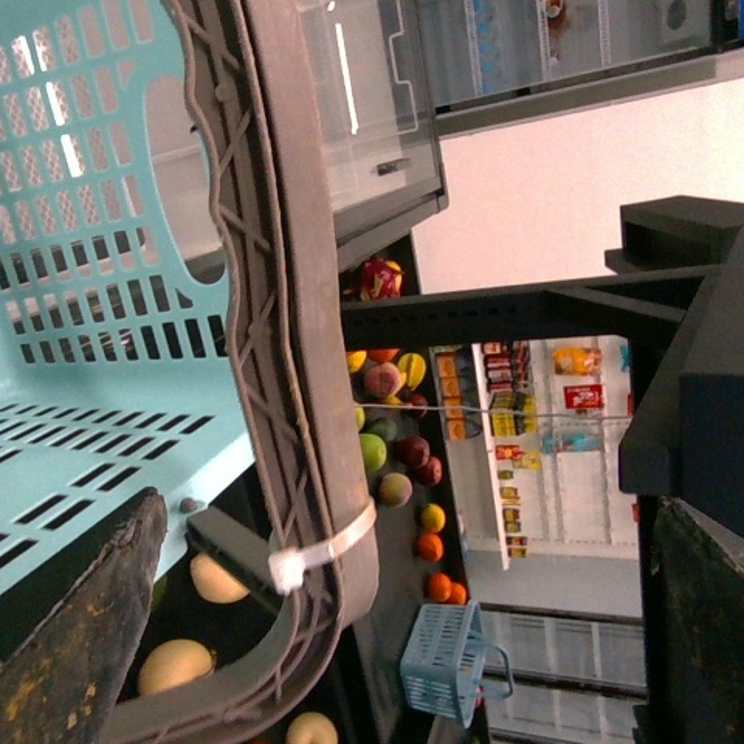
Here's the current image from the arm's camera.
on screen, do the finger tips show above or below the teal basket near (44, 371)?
The finger tips appear below the teal basket near (44, 371) in the picture.

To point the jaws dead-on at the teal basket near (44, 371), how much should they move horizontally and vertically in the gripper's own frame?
The gripper should go 8.0 inches left and 4.8 inches down.

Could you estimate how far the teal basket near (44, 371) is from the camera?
I'd estimate 15.3 inches.

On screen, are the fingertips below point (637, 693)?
No.

